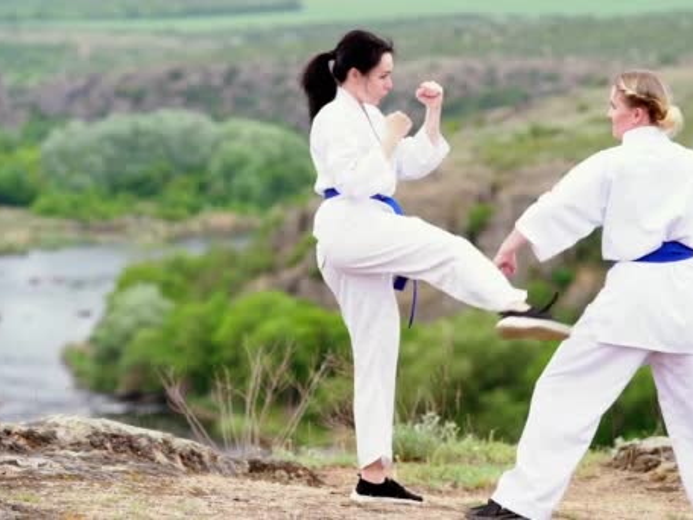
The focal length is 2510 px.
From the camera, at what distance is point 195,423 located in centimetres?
1451

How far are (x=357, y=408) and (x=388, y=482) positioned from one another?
382 millimetres

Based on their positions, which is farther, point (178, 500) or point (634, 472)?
point (634, 472)

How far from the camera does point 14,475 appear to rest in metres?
11.0

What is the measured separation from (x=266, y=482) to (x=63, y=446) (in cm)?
102

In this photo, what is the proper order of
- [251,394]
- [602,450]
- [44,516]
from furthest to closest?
[602,450] > [251,394] > [44,516]

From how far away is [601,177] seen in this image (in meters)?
10.0

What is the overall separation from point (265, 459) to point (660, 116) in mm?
4398

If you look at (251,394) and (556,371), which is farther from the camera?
(251,394)

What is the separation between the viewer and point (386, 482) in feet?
36.8

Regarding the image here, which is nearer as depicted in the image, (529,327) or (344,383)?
(529,327)

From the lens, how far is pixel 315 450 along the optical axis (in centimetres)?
1637

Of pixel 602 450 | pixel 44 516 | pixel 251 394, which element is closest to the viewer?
pixel 44 516

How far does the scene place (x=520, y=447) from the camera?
1027 cm

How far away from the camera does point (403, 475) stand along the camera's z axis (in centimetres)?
1413

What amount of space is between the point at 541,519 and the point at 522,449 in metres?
0.30

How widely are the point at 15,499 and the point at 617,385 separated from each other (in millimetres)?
2473

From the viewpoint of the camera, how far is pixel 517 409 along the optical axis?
253ft

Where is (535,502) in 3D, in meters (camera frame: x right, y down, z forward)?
(0.77, 0.98, 10.17)

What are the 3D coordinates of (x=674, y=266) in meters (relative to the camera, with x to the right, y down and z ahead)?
(1.32, 0.03, 10.11)

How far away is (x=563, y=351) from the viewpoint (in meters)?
10.2

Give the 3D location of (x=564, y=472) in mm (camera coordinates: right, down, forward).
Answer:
(886, 861, 10207)

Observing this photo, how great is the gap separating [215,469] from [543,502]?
3.13 m
